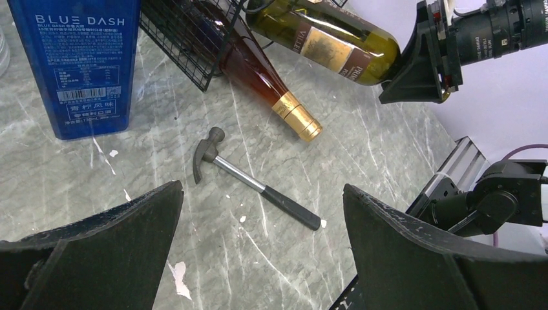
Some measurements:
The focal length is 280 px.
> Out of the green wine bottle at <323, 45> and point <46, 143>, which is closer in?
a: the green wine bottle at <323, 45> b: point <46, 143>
b
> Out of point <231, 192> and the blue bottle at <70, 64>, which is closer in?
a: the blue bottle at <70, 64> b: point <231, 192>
a
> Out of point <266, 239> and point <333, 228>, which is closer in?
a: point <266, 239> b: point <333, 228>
a
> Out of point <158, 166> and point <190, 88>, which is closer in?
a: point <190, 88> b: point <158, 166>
b
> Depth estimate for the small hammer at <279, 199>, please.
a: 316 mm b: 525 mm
a
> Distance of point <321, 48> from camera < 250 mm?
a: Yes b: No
b
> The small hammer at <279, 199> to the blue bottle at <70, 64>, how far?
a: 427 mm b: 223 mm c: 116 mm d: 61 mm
b
